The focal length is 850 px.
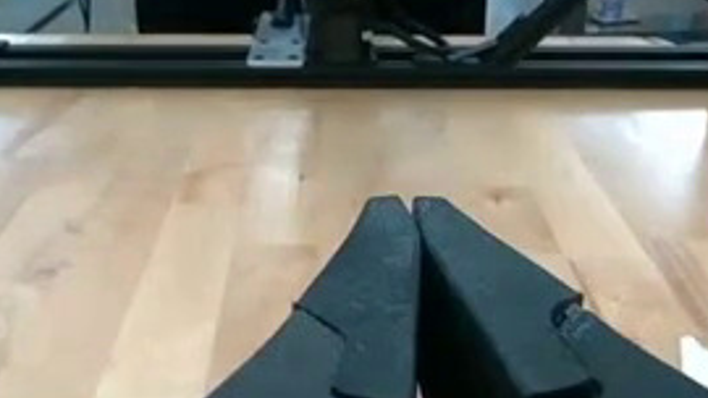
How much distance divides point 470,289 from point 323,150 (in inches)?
21.75

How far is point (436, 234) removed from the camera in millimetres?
94

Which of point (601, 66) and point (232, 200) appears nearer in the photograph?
point (232, 200)

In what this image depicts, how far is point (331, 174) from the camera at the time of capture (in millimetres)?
597

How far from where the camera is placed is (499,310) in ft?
0.250

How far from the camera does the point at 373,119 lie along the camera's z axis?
0.694 meters

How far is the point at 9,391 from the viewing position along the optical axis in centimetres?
38.5

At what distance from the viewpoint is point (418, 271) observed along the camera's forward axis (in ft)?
0.279

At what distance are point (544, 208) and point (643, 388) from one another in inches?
19.56

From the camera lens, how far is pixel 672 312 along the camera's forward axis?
44.2 cm

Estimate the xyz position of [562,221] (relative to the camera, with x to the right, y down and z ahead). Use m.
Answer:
(0.128, 0.013, 0.531)

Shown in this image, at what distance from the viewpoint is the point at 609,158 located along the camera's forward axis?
24.39 inches

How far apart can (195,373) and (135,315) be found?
0.061m

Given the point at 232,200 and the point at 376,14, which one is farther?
the point at 376,14

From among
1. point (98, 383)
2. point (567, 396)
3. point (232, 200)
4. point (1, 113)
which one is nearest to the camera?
point (567, 396)

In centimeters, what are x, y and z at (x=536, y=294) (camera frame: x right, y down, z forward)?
(1.6, 0.8, 7.9)

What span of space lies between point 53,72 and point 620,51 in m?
0.530

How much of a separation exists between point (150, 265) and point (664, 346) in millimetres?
274

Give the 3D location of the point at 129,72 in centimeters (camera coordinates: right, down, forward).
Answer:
(-20.7, -11.8, 77.2)

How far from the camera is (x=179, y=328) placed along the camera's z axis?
0.430m

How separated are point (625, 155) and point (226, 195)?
290 millimetres

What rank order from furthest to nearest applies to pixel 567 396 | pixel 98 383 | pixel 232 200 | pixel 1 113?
pixel 1 113
pixel 232 200
pixel 98 383
pixel 567 396

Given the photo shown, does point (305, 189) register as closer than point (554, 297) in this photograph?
No
